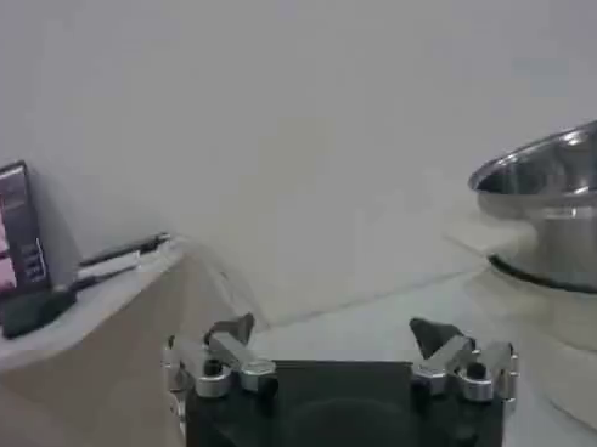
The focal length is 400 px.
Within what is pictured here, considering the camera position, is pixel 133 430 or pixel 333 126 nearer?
pixel 333 126

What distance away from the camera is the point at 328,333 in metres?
0.69

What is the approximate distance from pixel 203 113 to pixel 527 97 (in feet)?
1.78

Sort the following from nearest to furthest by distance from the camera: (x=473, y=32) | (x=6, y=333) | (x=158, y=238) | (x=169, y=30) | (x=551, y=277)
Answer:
(x=551, y=277), (x=6, y=333), (x=473, y=32), (x=169, y=30), (x=158, y=238)

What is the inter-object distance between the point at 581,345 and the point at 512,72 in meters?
0.48

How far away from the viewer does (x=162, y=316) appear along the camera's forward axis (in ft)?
2.73

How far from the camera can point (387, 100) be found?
66.2 cm

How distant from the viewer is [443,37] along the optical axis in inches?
24.50

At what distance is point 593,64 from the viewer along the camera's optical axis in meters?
0.59

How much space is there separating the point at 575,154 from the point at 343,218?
37.3 centimetres

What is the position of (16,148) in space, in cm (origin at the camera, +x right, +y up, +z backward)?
(-54.5, 14.5, -79.2)

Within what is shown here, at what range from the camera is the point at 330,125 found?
688 millimetres

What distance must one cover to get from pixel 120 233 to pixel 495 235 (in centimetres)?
70.6

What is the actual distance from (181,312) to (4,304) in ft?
1.03

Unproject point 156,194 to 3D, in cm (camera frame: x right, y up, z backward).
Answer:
(-26.9, 5.4, -77.1)

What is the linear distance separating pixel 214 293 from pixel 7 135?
500 mm

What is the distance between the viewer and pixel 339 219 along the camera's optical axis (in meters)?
0.73

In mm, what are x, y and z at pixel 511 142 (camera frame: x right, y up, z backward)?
(352, 134, -648)

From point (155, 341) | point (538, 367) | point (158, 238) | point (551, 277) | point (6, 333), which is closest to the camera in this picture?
point (551, 277)

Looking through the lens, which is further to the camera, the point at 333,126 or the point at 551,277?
the point at 333,126

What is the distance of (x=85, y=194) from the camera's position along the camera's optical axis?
0.79 meters

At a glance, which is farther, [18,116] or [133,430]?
[133,430]

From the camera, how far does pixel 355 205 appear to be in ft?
2.35
